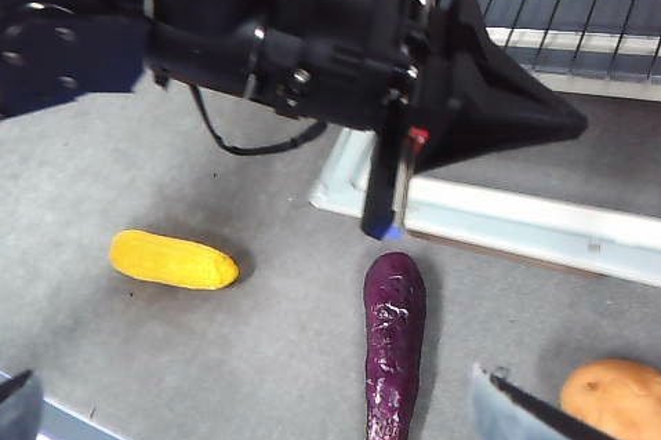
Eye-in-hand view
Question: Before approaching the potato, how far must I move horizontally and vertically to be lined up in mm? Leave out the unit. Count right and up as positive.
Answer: 197, -119

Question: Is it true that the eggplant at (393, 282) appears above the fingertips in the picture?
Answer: yes

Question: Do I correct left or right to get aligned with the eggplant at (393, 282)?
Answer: right

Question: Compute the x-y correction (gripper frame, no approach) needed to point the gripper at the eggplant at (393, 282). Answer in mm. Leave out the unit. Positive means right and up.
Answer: 93, -99

